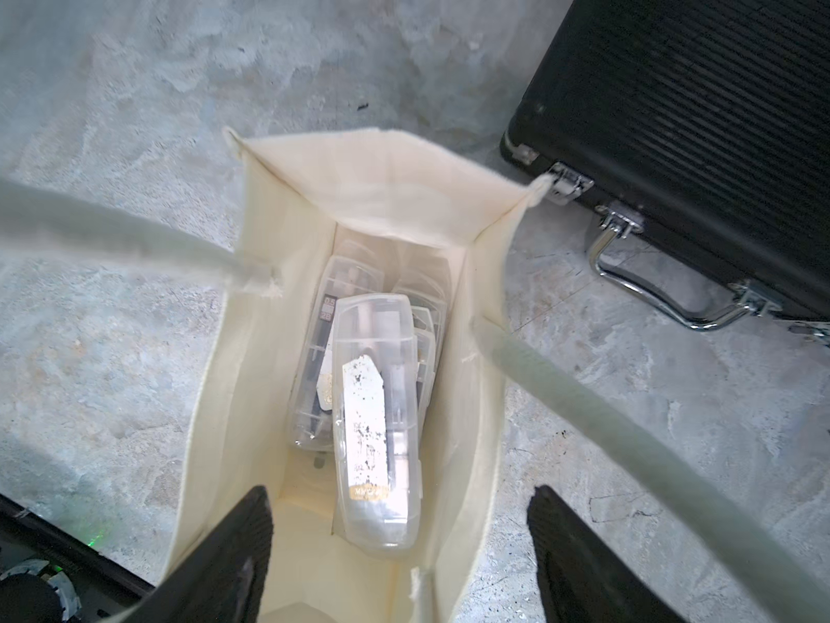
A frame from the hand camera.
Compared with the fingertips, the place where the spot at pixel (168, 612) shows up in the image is lower.
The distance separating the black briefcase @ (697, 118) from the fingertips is 28 centimeters.
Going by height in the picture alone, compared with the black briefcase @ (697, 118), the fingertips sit lower.
